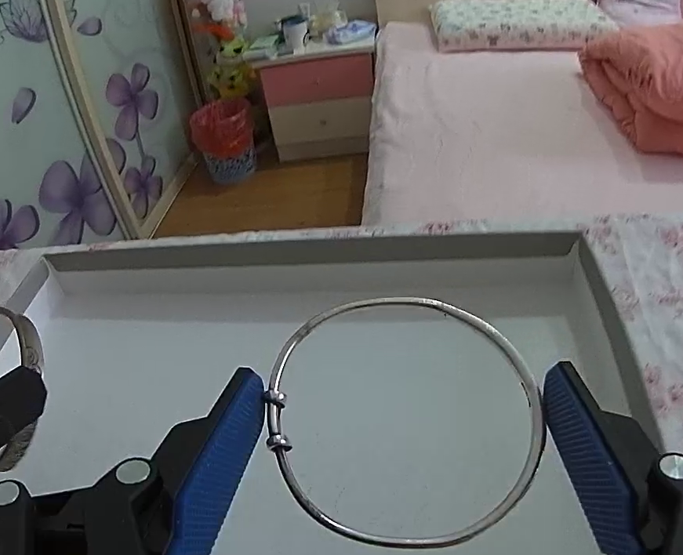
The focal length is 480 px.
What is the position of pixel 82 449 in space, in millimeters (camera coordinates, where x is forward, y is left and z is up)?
(202, 129, -85)

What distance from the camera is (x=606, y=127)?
968 mm

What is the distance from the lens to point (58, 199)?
1248mm

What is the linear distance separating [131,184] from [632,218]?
1.660 metres

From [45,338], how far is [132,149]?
1.542m

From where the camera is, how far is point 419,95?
1.218 metres

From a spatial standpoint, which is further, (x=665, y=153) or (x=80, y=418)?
(x=665, y=153)

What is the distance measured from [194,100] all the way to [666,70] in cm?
193.6

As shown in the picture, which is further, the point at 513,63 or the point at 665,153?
the point at 513,63

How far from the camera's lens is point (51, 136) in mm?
1198

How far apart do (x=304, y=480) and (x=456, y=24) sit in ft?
5.234

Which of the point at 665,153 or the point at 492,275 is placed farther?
the point at 665,153

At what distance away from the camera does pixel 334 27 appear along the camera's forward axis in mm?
1745

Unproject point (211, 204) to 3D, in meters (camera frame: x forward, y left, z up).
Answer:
(1.821, 0.509, 0.277)

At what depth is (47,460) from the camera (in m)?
0.199

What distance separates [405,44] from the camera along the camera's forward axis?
5.144 feet

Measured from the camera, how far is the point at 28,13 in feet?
3.322
